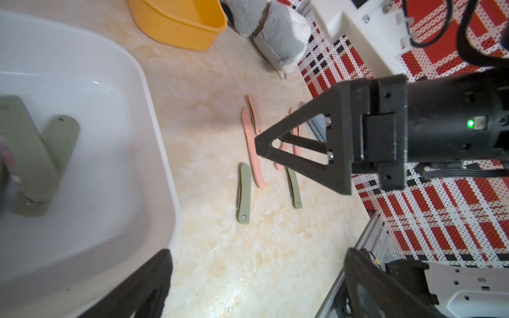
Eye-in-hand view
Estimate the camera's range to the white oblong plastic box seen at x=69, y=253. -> 17.0 centimetres
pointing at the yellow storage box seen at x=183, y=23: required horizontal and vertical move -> left: 12.1 centimetres; up: 13.9 centimetres
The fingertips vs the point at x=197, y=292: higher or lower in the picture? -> higher
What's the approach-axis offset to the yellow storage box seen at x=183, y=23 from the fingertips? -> 29.4 centimetres
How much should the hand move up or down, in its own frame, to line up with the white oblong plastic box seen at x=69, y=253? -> down: 6.5 centimetres
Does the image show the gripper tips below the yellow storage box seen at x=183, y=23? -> yes
